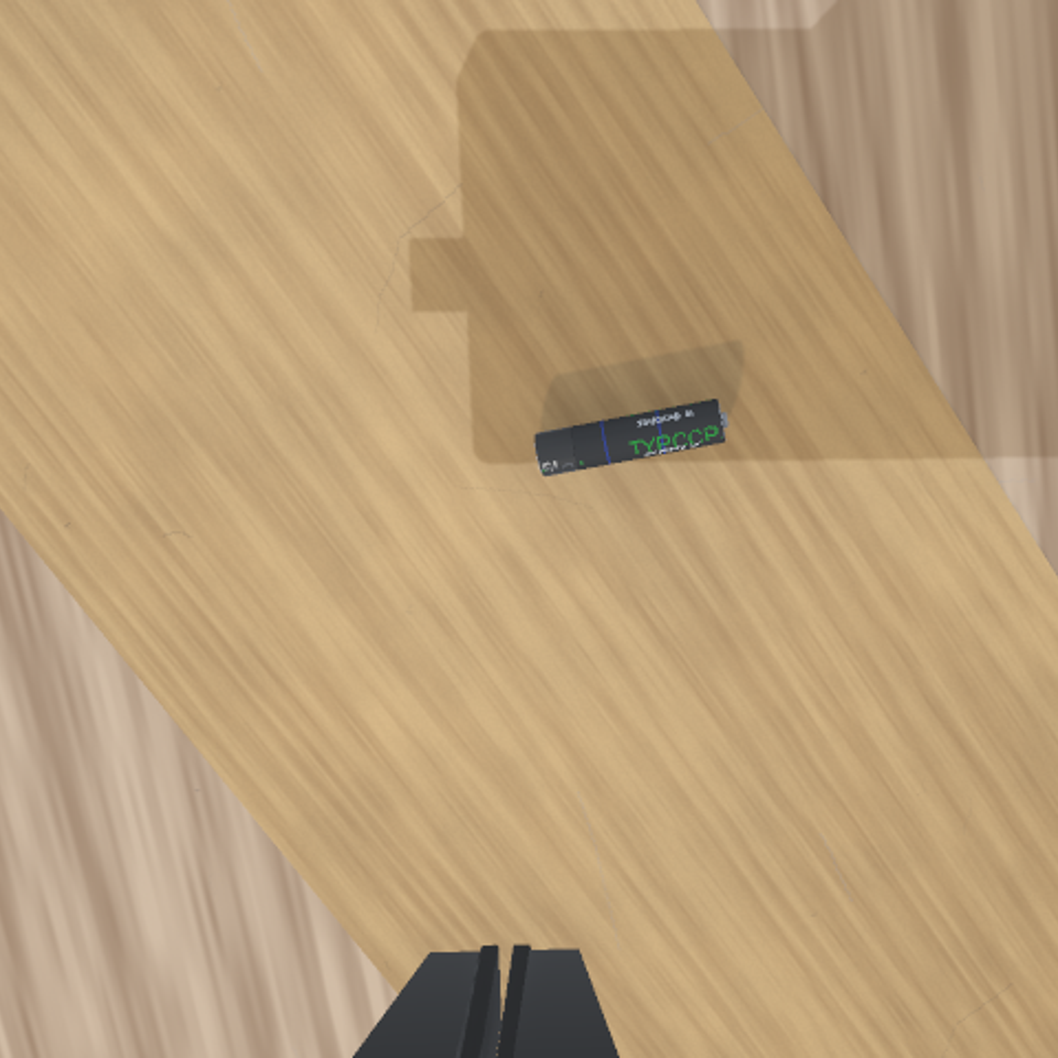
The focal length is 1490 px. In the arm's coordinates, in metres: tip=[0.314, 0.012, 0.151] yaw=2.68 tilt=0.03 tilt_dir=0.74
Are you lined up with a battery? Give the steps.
Battery: pixel (631, 437)
Where the gripper would land: (602, 403)
Offset right in the image ≈ 0.008 m
Offset up in the image ≈ -0.006 m
Image right, in the arm's axes = (cos(yaw), sin(yaw)) = (cos(2.68), sin(2.68)) = (-0.895, 0.445)
Image up, in the arm's axes = (-sin(yaw), cos(yaw)) = (-0.445, -0.895)
Move = offset right * image right + offset up * image up = 0.008 * (-0.895, 0.445) + (-0.006) * (-0.445, -0.895) = (-0.004, 0.009) m
Goal = tip + move = (0.314, 0.012) + (-0.004, 0.009) = (0.310, 0.021) m
Length of the move = sqrt((-0.004)^2 + 0.009^2) = 0.010 m
Lined up (within 0.02 m)? 0.010 < 0.02, so yes
